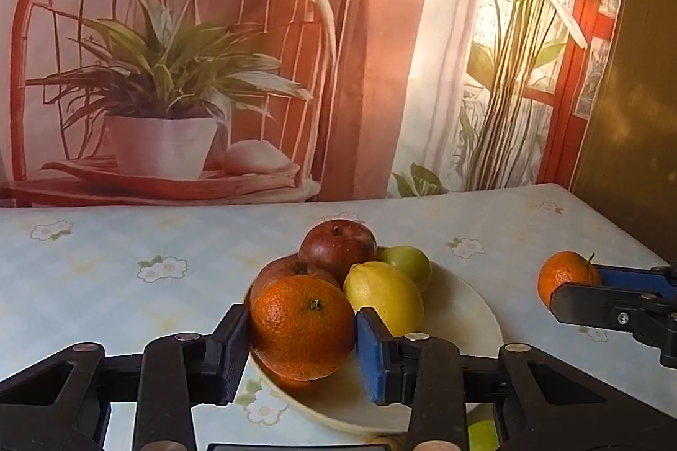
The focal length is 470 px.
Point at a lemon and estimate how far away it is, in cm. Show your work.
Location: (379, 286)
Edges: (349, 272), (423, 319)
Size in the image = √((423 - 349)² + (319 - 272)²) = 88 px
Real size ≈ 6.2 cm
Distance from the camera = focal length · real size / size in the image = 470 · 6.2 / 88 = 33.1 cm
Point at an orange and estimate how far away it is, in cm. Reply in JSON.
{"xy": [303, 330], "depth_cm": 14.1}
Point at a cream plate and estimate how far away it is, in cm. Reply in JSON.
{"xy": [458, 317], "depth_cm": 35.5}
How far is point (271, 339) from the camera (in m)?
0.143
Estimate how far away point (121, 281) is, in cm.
37.2
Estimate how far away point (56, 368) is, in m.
0.083
